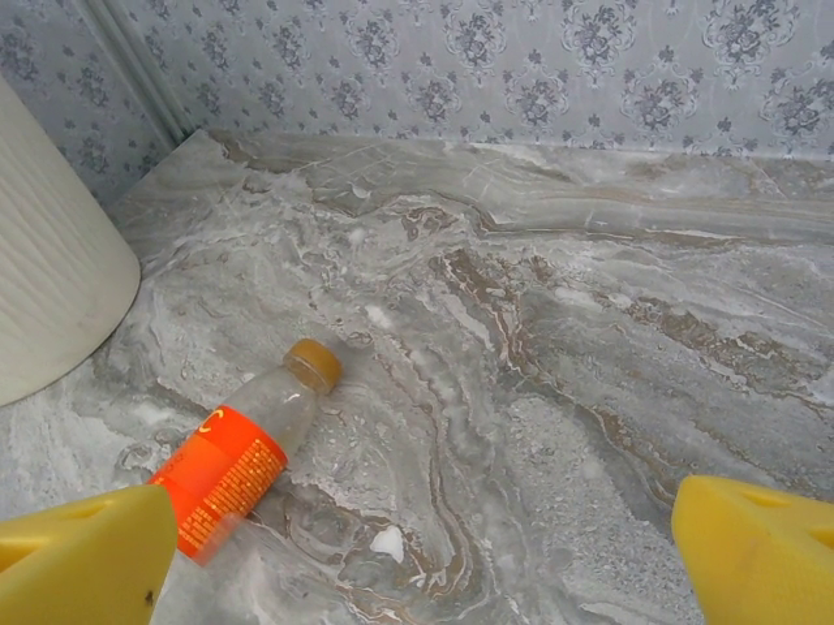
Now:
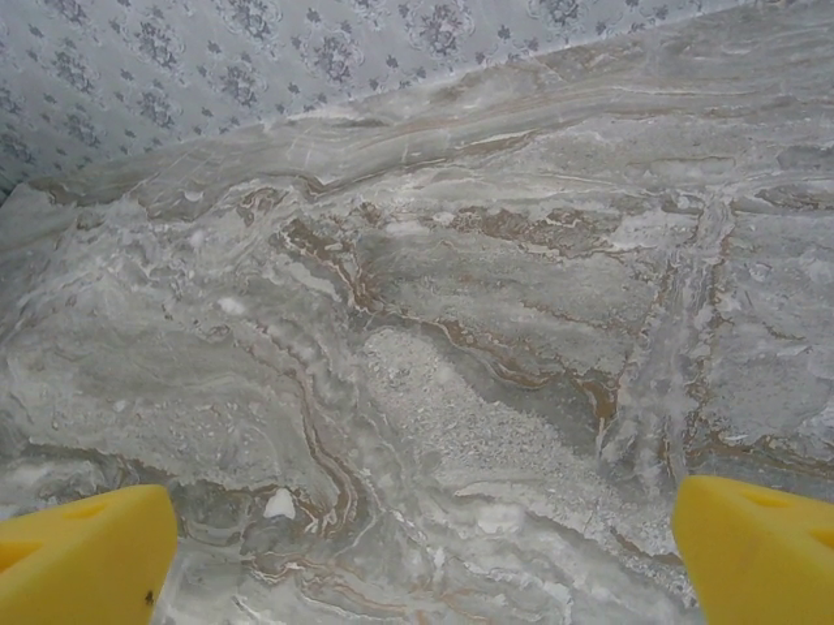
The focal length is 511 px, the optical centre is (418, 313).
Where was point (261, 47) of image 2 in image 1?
[471, 71]
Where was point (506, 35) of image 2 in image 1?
[725, 128]
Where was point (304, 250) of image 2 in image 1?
[464, 285]
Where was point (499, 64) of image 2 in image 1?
[706, 154]
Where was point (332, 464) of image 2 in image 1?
[453, 521]
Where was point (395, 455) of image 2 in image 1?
[522, 537]
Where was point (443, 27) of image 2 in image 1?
[662, 103]
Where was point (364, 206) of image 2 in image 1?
[535, 260]
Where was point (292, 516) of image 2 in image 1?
[399, 559]
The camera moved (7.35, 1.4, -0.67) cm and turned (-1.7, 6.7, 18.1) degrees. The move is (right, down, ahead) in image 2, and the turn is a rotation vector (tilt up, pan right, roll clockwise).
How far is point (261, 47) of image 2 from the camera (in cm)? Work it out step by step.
Match in image 1: (471, 71)
Lens distortion: small
Without the rotation = (471, 71) rotated by (1.7, -6.7, -18.1) degrees = (331, 56)
Shift in x = 331 - 261 = 70 px
Pixels from centre = 331 - 418 = -87 px
Depth = (focal length * move right - pixels from centre * move ahead) / shift = (511 * 7.35 - (-87) * (-0.67)) / 70 = (3755.85 - 58.29) / 70 = 3697.56 / 70 = 52.8 cm
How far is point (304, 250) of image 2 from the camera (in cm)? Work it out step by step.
Match in image 1: (464, 285)
Lens distortion: small
Without the rotation = (464, 285) rotated by (1.7, -6.7, -18.1) degrees = (392, 267)
Shift in x = 392 - 304 = 88 px
Pixels from centre = 392 - 418 = -26 px
Depth = (focal length * move right - pixels from centre * move ahead) / shift = (511 * 7.35 - (-26) * (-0.67)) / 88 = (3755.85 - 17.42) / 88 = 3738.43 / 88 = 42.5 cm
